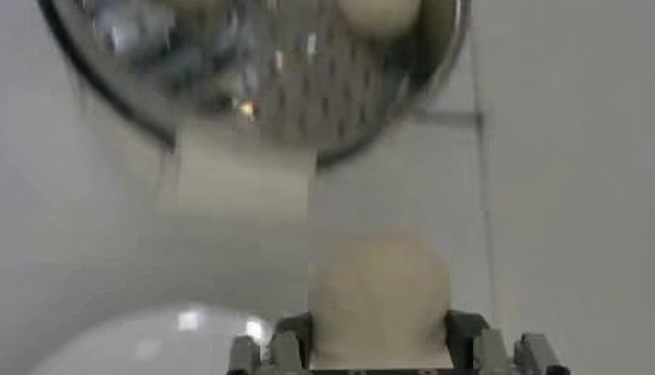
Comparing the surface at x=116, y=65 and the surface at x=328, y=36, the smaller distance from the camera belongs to the surface at x=116, y=65.
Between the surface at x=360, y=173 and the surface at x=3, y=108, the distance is 34.0 cm.
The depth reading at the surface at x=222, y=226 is 48.3 cm.
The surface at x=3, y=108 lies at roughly 44.0 cm from the camera.
